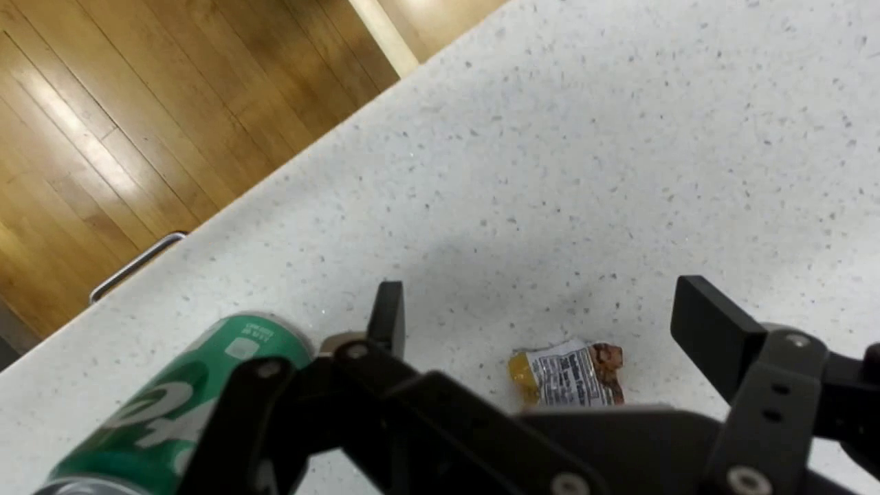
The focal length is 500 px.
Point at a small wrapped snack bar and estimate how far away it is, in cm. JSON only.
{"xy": [568, 376], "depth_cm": 22.1}
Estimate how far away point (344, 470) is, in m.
0.270
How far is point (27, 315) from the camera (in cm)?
127.5
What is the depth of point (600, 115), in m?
0.199
